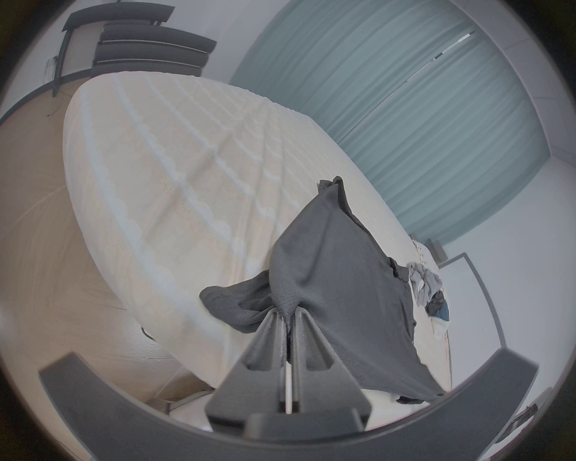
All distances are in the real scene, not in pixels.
[INFO] point-to-point distance the spot at (x=258, y=107)–the spot at (x=226, y=220): 507 millimetres
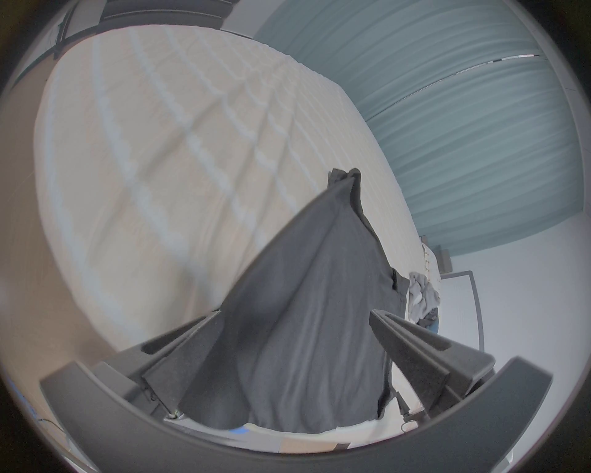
[INFO] point-to-point distance the spot at (x=199, y=240)–the spot at (x=327, y=374): 238 millimetres
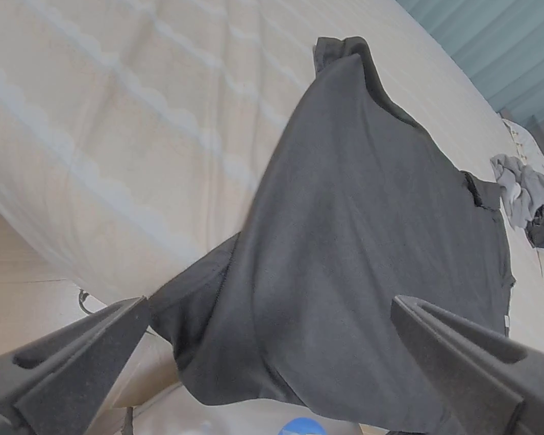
[INFO] point-to-point distance the spot at (x=44, y=104)–the spot at (x=65, y=302): 435 millimetres
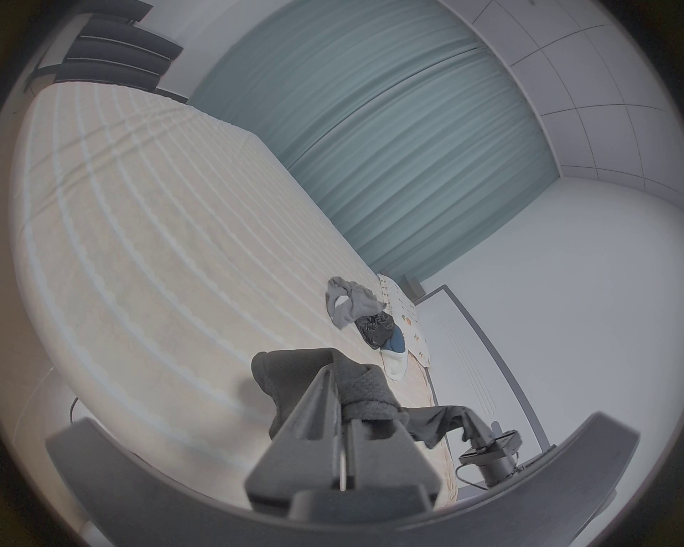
[INFO] point-to-point distance the spot at (x=422, y=280)–the spot at (x=390, y=259): 446 millimetres
